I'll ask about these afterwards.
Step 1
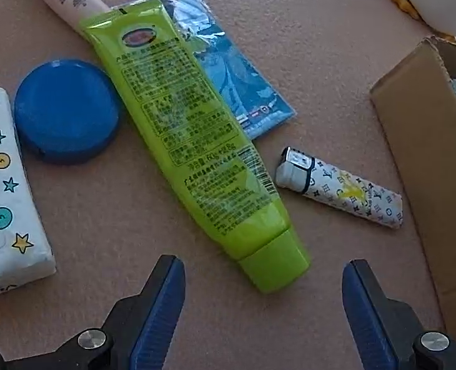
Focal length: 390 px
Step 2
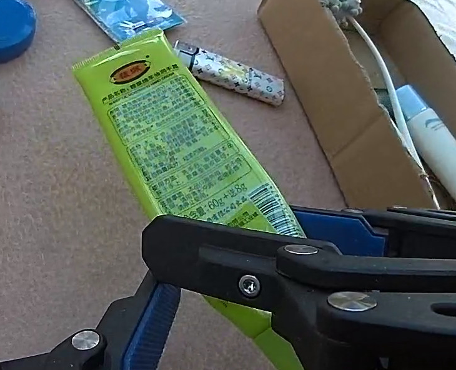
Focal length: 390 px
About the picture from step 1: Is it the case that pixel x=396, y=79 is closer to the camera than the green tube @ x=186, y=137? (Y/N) N
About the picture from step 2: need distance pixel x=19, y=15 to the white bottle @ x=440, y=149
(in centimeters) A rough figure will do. 32
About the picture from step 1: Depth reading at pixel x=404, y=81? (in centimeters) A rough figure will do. 22
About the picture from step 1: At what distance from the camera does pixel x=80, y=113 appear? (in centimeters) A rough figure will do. 16
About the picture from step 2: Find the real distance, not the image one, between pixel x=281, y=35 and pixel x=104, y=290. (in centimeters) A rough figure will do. 22
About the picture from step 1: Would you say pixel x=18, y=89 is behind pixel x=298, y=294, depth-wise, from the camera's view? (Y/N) N
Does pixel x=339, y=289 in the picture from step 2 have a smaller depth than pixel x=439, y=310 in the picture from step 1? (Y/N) Y
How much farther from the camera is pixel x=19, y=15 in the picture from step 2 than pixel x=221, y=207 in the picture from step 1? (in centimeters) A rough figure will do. 3
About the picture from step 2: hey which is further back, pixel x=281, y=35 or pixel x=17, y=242 pixel x=281, y=35
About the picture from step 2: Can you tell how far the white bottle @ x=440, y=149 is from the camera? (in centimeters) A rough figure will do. 28
